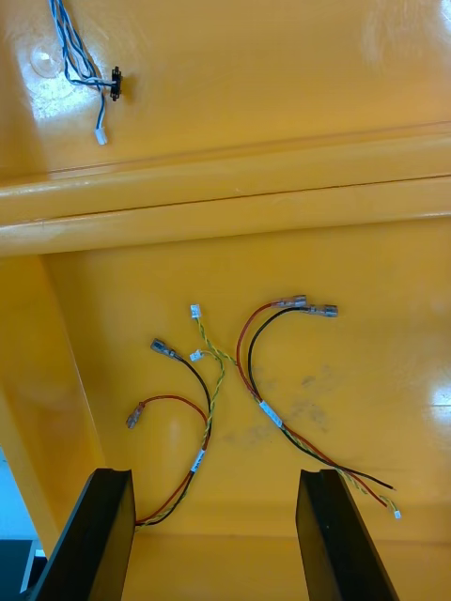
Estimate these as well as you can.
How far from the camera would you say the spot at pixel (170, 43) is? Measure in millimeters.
184
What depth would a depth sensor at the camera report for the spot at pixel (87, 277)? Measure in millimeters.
239
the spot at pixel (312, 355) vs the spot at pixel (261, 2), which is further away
spot at pixel (312, 355)
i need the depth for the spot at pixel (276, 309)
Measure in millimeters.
232
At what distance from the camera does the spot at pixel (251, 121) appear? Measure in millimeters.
193
